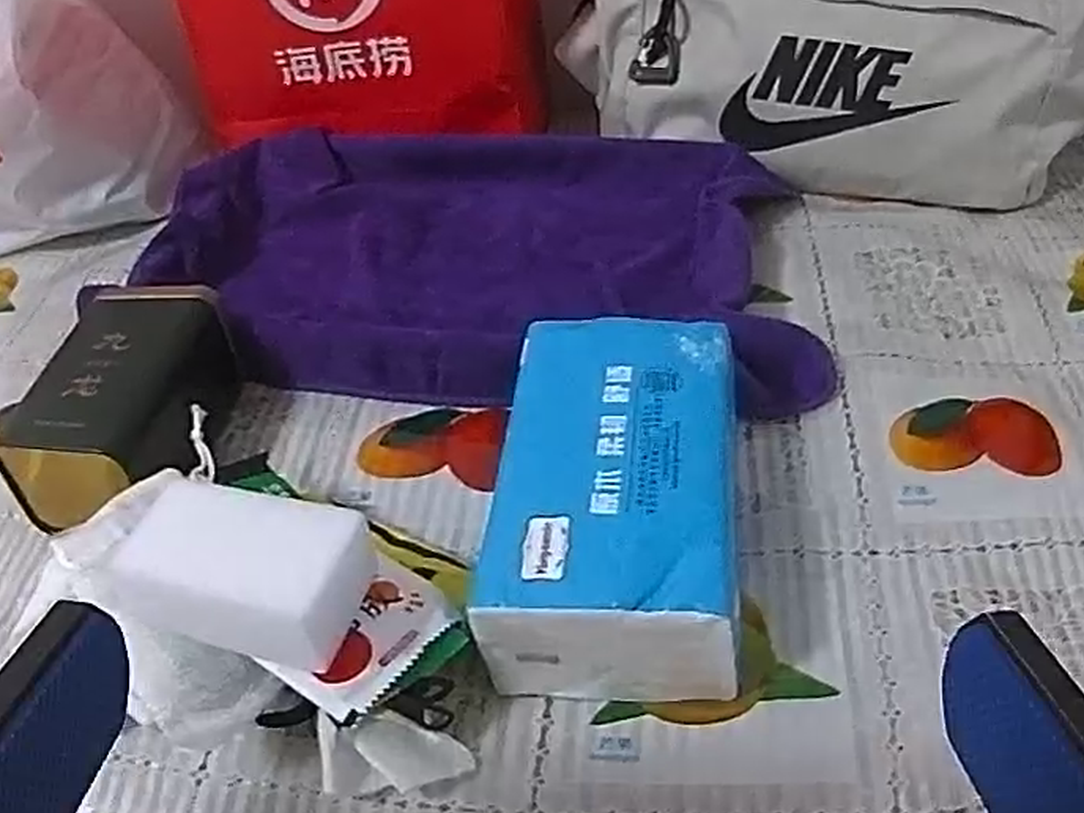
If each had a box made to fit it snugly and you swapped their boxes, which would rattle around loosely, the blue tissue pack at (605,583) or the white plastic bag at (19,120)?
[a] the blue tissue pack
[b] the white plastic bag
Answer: a
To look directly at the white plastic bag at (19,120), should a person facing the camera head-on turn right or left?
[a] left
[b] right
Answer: b
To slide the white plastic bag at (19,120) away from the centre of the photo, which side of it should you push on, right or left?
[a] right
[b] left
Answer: a
